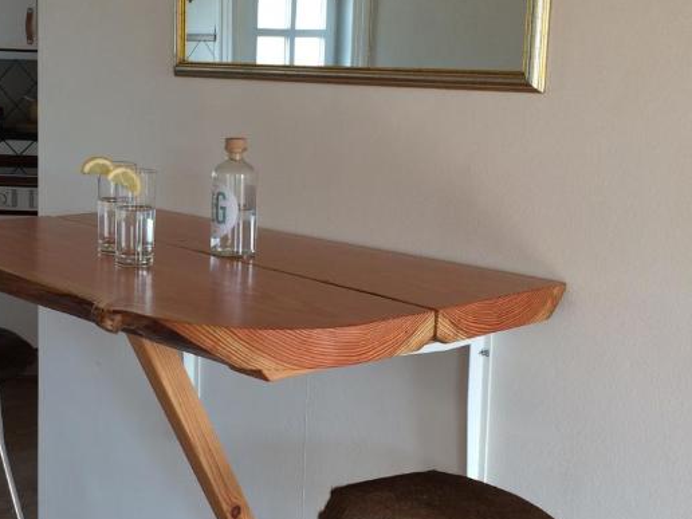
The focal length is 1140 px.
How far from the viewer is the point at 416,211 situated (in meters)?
1.90

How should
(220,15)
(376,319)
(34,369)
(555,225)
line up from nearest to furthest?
(376,319) < (555,225) < (220,15) < (34,369)

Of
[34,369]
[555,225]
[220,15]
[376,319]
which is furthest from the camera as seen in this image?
[34,369]

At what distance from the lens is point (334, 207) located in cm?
203

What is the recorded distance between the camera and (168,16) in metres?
2.27

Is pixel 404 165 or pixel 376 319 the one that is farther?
pixel 404 165

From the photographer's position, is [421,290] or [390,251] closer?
[421,290]

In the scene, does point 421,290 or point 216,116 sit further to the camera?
point 216,116

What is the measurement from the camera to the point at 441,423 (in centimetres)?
188

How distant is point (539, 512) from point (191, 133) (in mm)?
1110

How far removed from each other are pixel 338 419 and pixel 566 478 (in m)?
0.46

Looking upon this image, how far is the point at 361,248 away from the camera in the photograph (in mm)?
1961

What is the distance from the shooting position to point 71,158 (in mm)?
2530

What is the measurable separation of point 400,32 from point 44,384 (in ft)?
4.27

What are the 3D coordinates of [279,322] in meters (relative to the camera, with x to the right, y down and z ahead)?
(-0.08, 0.08, 1.38)

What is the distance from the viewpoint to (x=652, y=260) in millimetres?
1627

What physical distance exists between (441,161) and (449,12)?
236mm

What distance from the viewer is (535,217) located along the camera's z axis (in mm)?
1743

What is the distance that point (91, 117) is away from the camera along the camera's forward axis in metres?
2.47

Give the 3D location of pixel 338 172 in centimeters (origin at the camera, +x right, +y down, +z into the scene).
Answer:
(-1, -15, 201)

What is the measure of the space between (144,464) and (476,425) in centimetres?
90

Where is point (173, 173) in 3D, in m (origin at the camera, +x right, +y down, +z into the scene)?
(-0.35, -0.18, 2.31)

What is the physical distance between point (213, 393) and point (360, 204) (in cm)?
54
